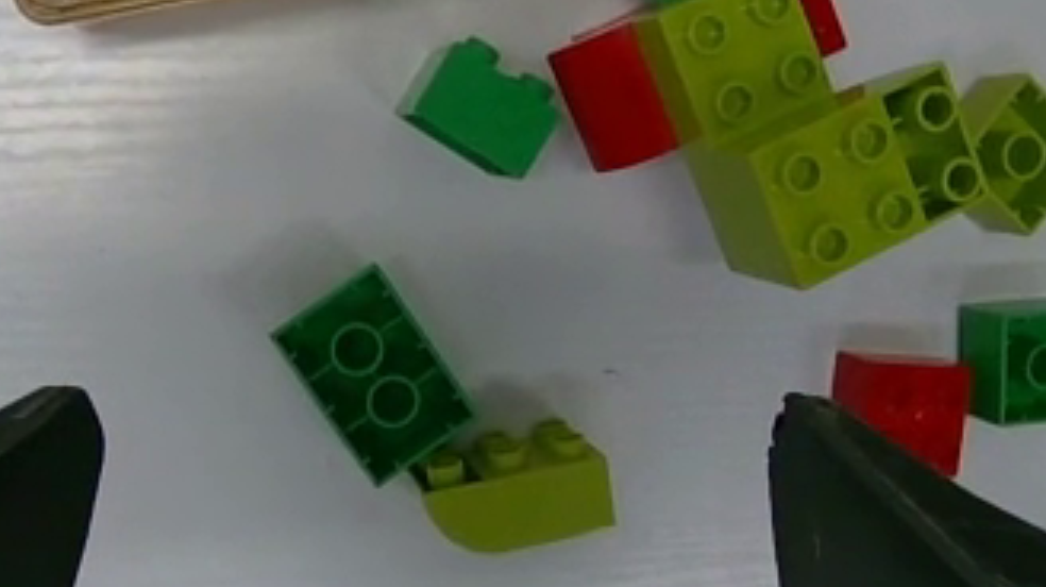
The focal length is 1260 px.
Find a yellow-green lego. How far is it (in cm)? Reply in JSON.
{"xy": [499, 496], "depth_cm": 30.9}
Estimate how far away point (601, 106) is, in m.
0.29
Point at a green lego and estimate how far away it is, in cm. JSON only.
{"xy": [355, 349], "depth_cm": 31.1}
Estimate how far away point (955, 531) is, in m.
0.10
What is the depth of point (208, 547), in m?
0.33
